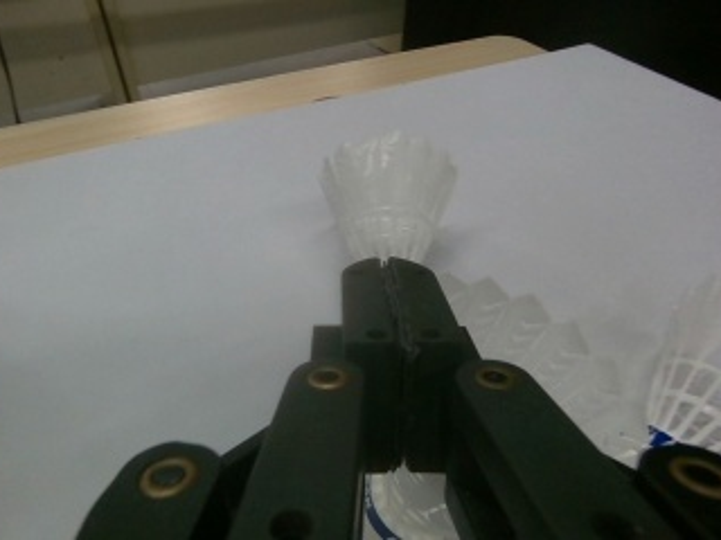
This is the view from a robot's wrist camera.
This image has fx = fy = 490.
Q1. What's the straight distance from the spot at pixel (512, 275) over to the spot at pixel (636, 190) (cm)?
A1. 11.5 cm

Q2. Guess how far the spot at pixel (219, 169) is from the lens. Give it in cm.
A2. 28.6 cm

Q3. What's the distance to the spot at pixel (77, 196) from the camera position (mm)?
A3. 261 mm

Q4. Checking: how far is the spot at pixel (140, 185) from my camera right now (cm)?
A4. 27.1 cm

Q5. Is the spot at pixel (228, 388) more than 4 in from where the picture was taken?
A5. yes

